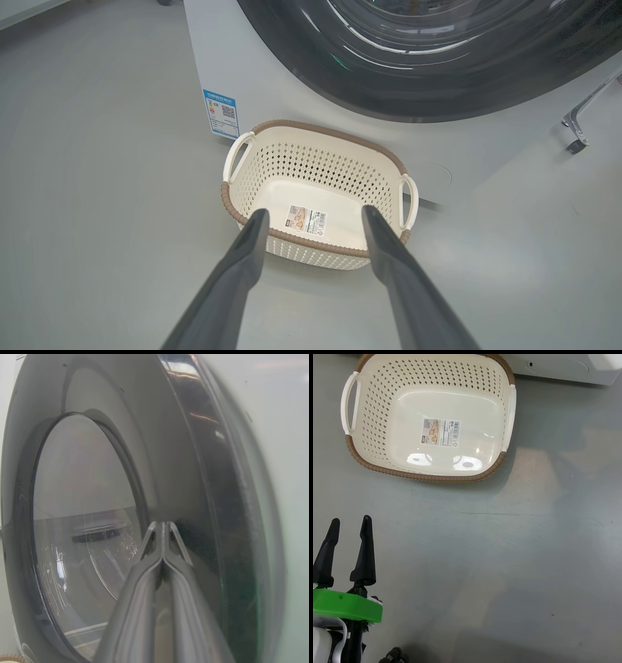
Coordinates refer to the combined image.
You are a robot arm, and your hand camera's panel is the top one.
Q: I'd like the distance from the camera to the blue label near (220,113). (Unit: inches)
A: 18.5 inches
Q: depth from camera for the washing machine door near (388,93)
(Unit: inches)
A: 12.9 inches
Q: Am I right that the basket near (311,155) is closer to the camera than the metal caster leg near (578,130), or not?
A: yep
